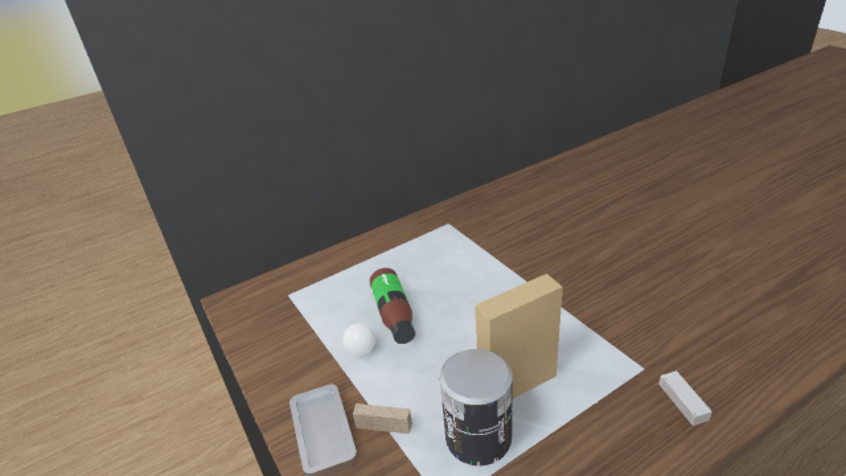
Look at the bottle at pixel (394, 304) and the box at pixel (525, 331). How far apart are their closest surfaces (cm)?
11.8 cm
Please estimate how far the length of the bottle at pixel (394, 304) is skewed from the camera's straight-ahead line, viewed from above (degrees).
13°
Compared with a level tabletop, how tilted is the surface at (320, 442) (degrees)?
0°
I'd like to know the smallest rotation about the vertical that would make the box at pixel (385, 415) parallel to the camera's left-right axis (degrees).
11°
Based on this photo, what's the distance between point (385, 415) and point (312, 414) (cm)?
9.7 cm
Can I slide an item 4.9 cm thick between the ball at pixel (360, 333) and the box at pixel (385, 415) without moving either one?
yes
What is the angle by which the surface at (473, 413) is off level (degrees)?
90°
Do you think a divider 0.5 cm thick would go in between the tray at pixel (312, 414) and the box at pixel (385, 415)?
yes
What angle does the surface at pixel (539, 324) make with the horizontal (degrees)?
90°
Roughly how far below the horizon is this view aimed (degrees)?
35°
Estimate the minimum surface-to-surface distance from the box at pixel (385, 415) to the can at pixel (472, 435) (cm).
4.2 cm
